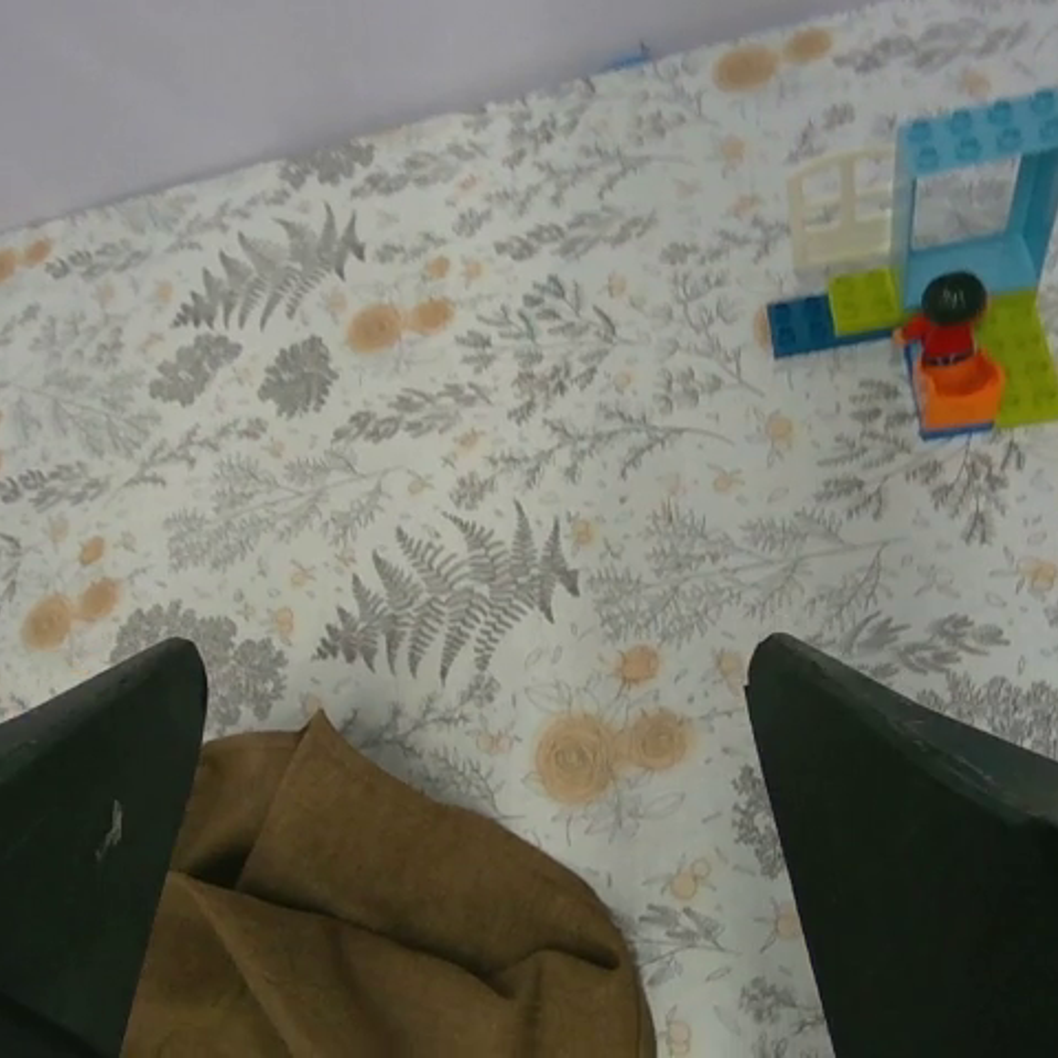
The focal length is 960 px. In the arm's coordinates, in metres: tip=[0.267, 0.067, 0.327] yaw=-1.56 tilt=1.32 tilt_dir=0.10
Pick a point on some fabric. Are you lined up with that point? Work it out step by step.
Fabric: pixel (371, 931)
Going straight down, the gripper lands at: (726, 866)
Error right in the picture ≈ -0.162 m
Error up in the picture ≈ -0.026 m
Picture right, in the arm's axes = (cos(yaw), sin(yaw)) = (cos(-1.56), sin(-1.56)) = (0.011, -1.000)
Picture up, in the arm's axes = (-sin(yaw), cos(yaw)) = (1.000, 0.011)
Move = error right × picture right + error up × picture up = -0.162 × (0.011, -1.000) + (-0.026) × (1.000, 0.011) = (-0.028, 0.162) m
Goal = tip + move = (0.267, 0.067) + (-0.028, 0.162) = (0.239, 0.229) m
Distance to move = √((-0.028)² + 0.162²) = 0.164 m
Lined up (within 0.02 m)? 0.164 ≥ 0.02, so no
